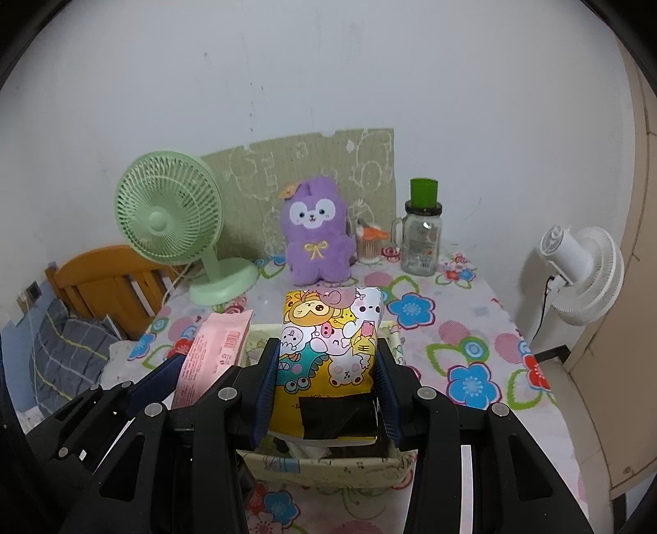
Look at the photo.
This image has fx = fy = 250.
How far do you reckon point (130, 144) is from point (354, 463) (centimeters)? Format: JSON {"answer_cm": 80.0}
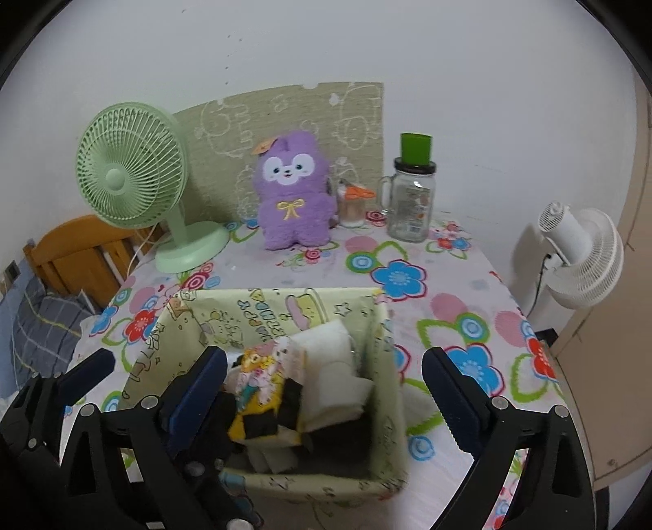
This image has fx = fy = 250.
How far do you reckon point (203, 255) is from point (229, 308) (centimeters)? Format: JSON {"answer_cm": 27.0}
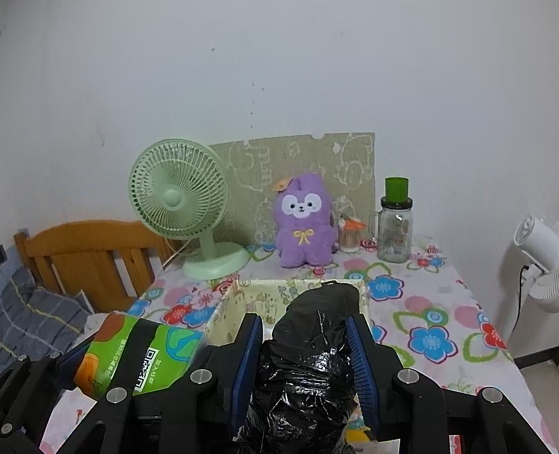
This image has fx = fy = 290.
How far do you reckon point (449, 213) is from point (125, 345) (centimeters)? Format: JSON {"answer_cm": 79.9}
